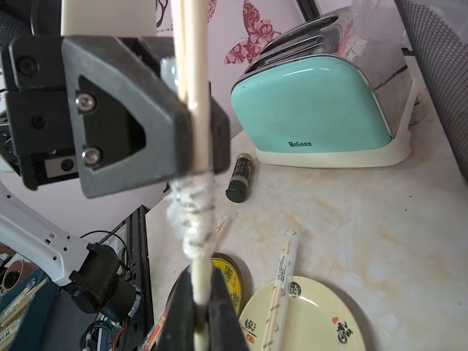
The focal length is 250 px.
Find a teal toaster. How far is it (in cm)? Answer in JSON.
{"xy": [323, 97], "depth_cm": 36.7}
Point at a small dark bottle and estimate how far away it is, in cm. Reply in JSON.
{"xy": [237, 190], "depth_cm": 52.1}
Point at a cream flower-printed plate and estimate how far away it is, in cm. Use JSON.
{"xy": [323, 346], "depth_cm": 28.2}
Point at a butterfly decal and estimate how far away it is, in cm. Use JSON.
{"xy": [258, 26], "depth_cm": 73.9}
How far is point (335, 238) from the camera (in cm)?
36.3
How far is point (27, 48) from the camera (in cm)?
10.6
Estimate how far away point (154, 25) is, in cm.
13.7
